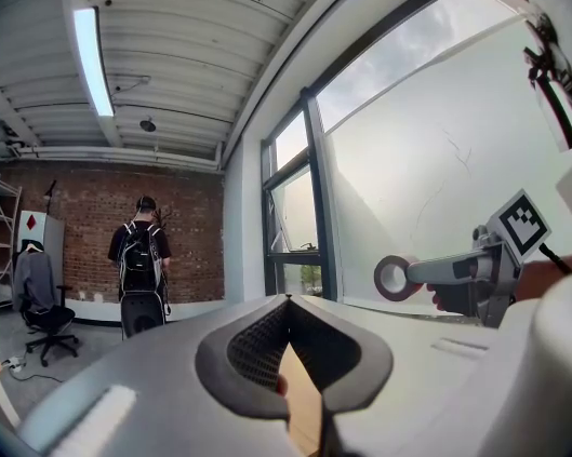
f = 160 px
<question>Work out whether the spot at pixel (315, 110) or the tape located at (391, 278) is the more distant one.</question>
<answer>The spot at pixel (315, 110) is the more distant one.</answer>
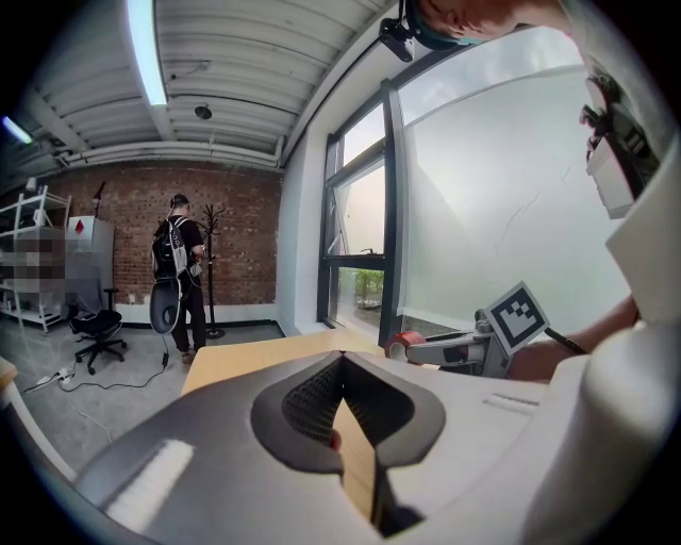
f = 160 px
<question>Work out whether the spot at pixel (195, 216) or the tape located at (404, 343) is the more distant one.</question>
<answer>The spot at pixel (195, 216) is the more distant one.</answer>
